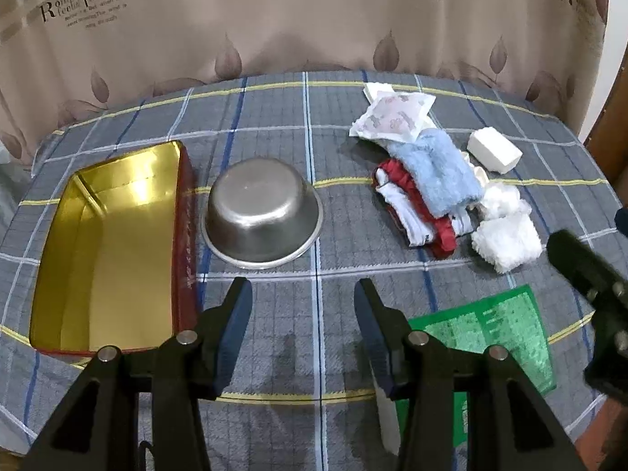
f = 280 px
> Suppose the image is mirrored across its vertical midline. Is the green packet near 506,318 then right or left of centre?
Left
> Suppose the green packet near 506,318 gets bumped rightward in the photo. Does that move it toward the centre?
No
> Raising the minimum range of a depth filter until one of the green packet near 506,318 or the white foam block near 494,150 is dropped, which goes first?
The green packet
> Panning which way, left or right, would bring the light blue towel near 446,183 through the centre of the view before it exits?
Right
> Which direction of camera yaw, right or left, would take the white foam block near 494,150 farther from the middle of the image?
Left
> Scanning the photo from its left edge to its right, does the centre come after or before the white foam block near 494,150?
Before
